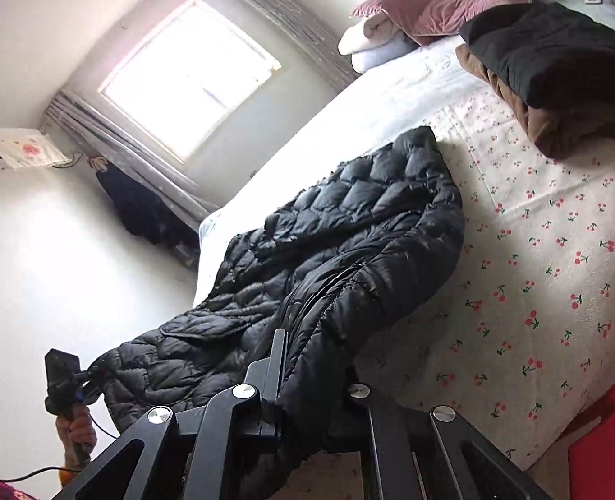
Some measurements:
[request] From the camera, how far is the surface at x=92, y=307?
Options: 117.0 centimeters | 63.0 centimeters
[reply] 117.0 centimeters
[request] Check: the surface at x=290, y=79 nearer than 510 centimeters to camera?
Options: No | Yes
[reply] Yes
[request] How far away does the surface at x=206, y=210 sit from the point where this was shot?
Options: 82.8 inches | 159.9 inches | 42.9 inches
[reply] 82.8 inches
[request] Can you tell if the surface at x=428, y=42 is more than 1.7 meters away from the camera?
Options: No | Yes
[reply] No
